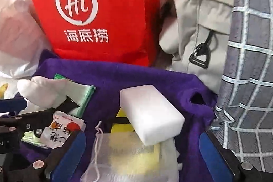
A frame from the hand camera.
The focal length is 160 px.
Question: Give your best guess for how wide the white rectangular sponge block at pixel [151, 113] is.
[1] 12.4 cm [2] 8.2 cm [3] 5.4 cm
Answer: [3]

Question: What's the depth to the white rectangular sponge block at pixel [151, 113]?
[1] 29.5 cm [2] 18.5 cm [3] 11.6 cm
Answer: [2]

